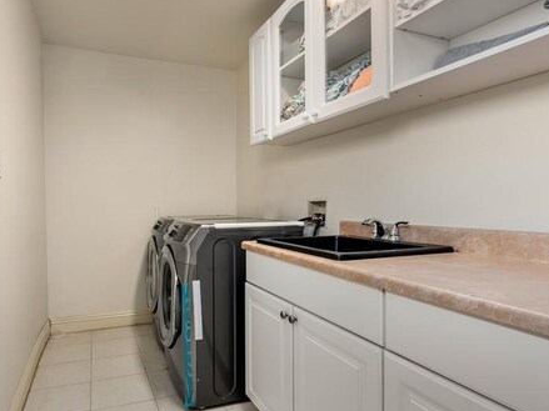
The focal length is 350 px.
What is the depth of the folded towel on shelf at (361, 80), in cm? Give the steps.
Edges: (370, 65), (351, 93)
True size ≈ 14.5 cm
Size in pixels = sqrt((370 - 351)^2 + (93 - 65)^2) = 34 px
Depth = focal length * true size / size in pixels = 350 * 14.5 / 34 = 149.3 cm
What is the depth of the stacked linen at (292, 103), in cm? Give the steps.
Edges: (304, 81), (282, 121)
True size ≈ 25.5 cm
Size in pixels = sqrt((304 - 282)^2 + (121 - 81)^2) = 46 px
Depth = focal length * true size / size in pixels = 350 * 25.5 / 46 = 194.0 cm
